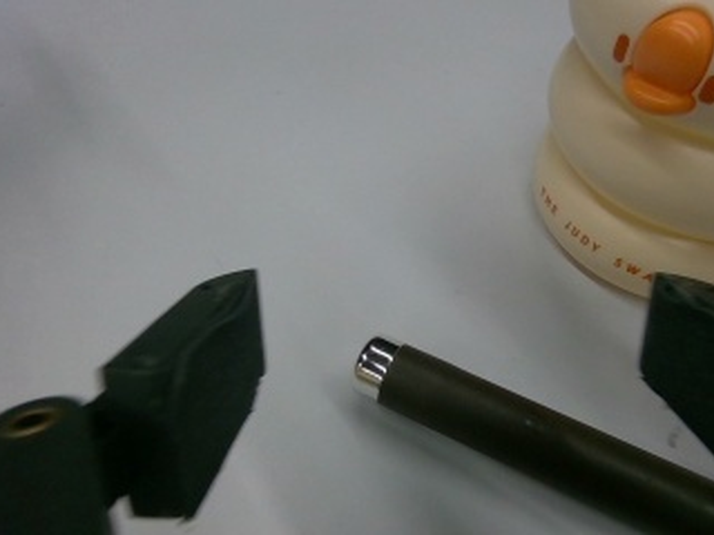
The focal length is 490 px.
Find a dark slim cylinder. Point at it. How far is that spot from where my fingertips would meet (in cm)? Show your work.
Where the fingertips would meet: at (448, 295), depth ≈ 11.2 cm
Dark slim cylinder: at (538, 438), depth ≈ 12.4 cm
Forward = object depth - fingertip depth = 12.4 - 11.2 = 1.2 cm
Right of the fingertips ≈ 2.4 cm
Down from the fingertips ≈ 3.8 cm
Total distance = √(forward² + right² + down²) = √(1.2² + 2.4² + 3.8²) = 4.7 cm
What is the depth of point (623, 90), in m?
0.117
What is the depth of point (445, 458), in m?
0.140
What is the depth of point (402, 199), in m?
0.203
